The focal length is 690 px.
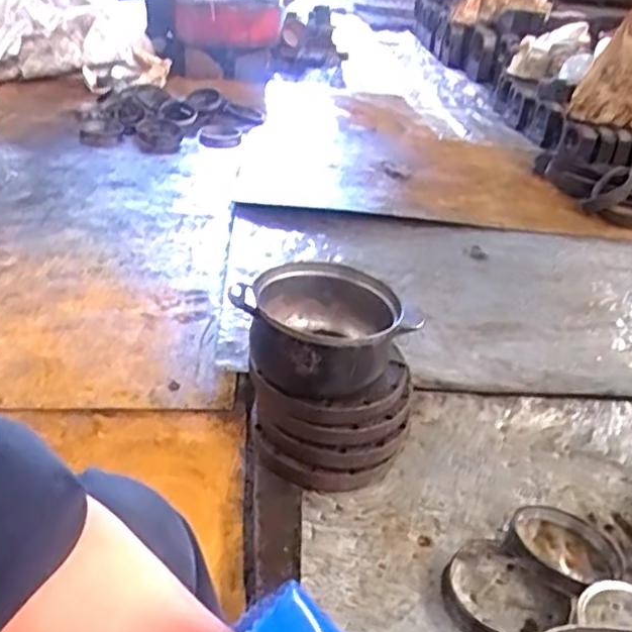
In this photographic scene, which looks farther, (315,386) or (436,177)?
(436,177)

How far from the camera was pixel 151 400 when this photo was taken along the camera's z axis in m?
1.253

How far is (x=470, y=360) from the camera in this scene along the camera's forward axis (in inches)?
56.52

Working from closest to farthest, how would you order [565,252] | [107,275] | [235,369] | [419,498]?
[419,498], [235,369], [107,275], [565,252]

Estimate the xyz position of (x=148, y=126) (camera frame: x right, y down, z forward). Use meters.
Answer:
(-0.620, -0.702, 2.584)

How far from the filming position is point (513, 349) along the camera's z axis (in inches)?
58.73

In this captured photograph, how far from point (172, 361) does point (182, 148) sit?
4.675ft

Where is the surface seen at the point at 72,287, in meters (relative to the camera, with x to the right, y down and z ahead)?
(-0.554, -0.065, 1.579)

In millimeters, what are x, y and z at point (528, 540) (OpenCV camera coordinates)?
(321, 339, 1037)

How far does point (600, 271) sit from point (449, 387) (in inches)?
32.20

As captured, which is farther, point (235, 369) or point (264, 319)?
point (235, 369)

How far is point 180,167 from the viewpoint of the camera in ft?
7.853

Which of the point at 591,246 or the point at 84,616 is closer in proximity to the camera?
the point at 84,616

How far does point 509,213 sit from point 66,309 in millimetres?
1522

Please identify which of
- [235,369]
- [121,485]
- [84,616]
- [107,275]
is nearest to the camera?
[84,616]

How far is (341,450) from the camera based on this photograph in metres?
1.036

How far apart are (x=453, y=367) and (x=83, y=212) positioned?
110.0cm

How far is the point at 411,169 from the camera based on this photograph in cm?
245.9

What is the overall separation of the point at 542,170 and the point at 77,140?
5.676 ft

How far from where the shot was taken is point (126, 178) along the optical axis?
215.6 centimetres

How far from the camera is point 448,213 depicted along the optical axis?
2.094 m

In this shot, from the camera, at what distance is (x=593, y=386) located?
4.487ft

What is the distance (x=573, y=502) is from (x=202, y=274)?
97.3 centimetres
